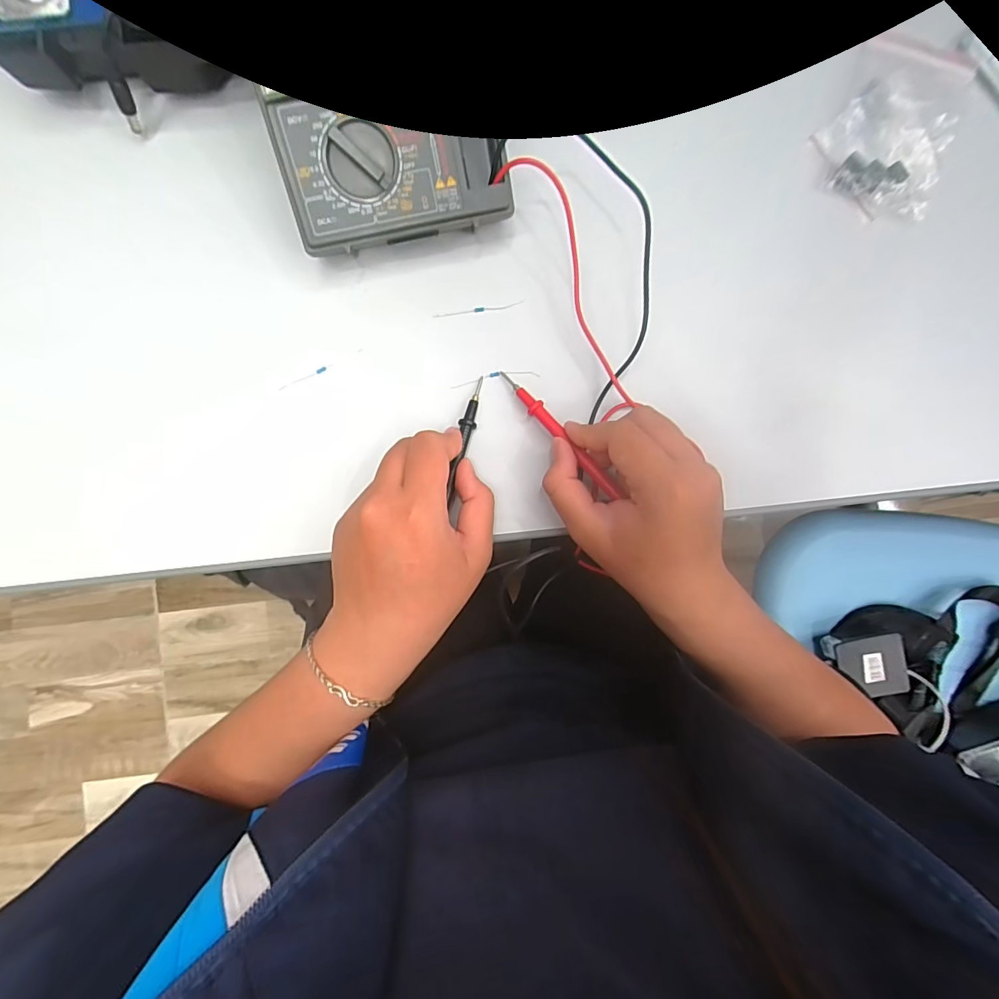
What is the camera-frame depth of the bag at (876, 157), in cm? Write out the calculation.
Edges: (812, 135), (926, 211)
True size across the line of sight ≈ 8.7 cm
Apparent size = sqrt((926 - 812)^2 + (211 - 135)^2) = 137 px
Focal length ≈ 460 px
Depth = focal length * true size / apparent size = 460 * 8.7 / 137 = 29.2 cm
